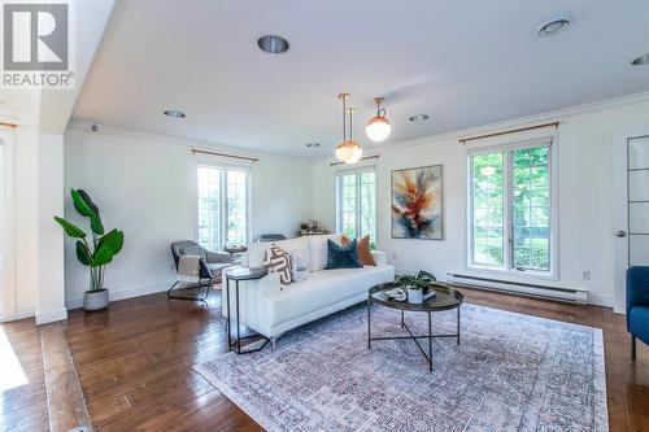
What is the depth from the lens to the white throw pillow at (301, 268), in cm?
325.4
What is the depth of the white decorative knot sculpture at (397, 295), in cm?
260.7
